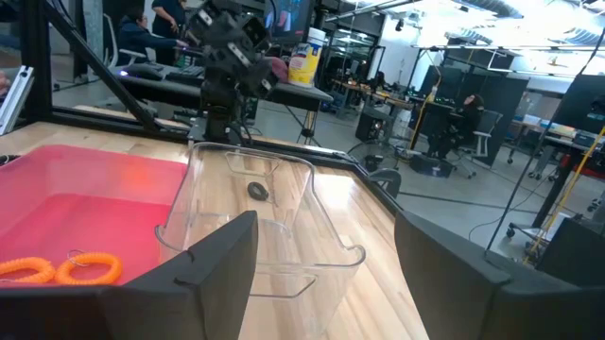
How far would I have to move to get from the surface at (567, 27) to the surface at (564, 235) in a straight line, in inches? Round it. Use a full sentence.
The vector from the surface at (567, 27) to the surface at (564, 235) has a length of 173 in.

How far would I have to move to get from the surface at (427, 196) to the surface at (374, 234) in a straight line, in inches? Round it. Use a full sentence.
The vector from the surface at (427, 196) to the surface at (374, 234) has a length of 120 in.

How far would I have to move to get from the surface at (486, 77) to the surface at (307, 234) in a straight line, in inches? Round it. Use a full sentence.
The vector from the surface at (486, 77) to the surface at (307, 234) has a length of 200 in.

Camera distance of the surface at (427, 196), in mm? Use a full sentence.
In camera coordinates, the surface at (427, 196) has a depth of 3303 mm.

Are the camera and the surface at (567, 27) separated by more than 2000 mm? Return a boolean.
true

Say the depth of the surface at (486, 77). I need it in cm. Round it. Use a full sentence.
The range from the camera to the surface at (486, 77) is 445 cm.

